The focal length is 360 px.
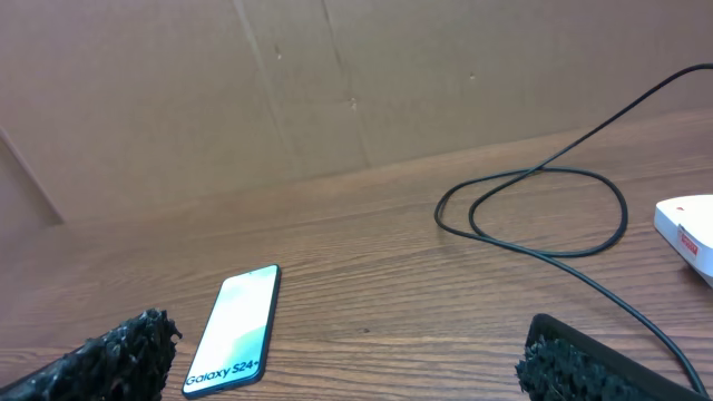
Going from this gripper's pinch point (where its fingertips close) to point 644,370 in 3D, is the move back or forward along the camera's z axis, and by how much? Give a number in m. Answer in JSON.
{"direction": "back", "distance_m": 0.030}

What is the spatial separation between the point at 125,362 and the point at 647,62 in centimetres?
65.5

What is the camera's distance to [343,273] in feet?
1.336

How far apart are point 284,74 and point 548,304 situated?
1.683 feet

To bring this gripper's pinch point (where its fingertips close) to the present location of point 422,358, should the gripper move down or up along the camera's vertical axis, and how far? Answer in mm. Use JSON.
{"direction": "down", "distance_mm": 91}

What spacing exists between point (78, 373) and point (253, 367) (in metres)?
0.283

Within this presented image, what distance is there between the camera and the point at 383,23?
53.9cm

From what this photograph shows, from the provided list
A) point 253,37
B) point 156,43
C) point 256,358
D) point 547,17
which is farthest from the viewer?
point 156,43

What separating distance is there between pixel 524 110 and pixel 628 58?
14.4cm

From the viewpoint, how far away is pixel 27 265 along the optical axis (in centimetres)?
72.7

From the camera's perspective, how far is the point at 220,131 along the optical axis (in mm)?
687

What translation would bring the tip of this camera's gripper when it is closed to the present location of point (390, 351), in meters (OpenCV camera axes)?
(0.031, 0.091, 0.203)

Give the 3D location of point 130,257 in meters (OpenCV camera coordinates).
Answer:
(-0.381, 0.101, 0.615)

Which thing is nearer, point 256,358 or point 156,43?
point 256,358

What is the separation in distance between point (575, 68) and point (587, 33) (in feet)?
0.150

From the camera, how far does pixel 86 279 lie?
0.592 metres

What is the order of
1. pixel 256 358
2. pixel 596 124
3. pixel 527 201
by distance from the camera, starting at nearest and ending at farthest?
pixel 256 358 < pixel 527 201 < pixel 596 124

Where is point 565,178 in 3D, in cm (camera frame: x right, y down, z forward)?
(26.0, -2.5, 44.1)

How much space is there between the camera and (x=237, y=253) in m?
0.517

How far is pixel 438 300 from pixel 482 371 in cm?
8.0

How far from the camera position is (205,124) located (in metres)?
0.684

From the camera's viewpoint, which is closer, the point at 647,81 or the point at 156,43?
the point at 647,81

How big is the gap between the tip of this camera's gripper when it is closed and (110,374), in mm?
54

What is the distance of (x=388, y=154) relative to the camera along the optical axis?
63.6 cm

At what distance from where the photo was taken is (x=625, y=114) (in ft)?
1.721

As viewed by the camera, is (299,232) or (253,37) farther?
(253,37)

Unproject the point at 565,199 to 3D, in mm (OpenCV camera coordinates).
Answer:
(240, 1, 405)
